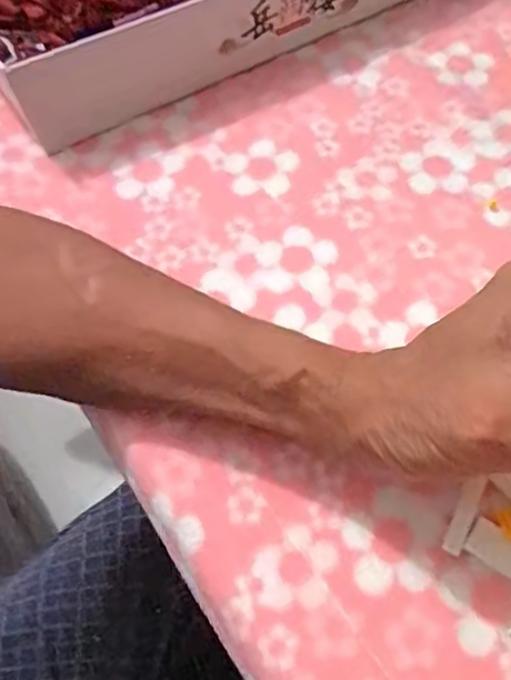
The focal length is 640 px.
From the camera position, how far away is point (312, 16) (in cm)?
41.6

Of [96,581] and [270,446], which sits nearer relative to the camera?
[270,446]

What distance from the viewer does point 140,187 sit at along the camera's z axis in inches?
14.76

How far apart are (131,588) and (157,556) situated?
28 millimetres

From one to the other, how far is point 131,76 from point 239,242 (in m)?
0.122

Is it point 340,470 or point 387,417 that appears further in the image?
point 340,470

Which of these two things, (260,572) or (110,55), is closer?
(260,572)

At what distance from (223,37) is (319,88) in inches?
2.59

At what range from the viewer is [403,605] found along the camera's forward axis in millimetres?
246

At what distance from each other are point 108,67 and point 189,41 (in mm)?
51

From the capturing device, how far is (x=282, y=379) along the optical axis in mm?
239

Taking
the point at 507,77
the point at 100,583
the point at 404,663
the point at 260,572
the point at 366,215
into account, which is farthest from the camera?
the point at 100,583

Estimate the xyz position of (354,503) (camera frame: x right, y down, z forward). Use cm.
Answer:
(4.3, 7.1, 26.9)

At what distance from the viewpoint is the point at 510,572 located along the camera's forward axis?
0.246 meters

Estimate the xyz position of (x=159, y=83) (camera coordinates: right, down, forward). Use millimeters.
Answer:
(-56, -153, 395)

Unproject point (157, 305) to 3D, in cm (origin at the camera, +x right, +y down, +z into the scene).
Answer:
(-3.8, -1.4, 26.3)

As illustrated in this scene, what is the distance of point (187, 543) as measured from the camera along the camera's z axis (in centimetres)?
27.4

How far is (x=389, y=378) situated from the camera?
0.211 metres

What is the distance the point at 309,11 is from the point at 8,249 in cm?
25.6

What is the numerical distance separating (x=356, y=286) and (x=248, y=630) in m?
0.173

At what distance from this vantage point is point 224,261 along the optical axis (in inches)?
13.49

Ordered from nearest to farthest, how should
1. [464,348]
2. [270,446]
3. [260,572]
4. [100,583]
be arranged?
[464,348]
[260,572]
[270,446]
[100,583]

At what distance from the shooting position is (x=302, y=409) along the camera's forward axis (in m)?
0.237
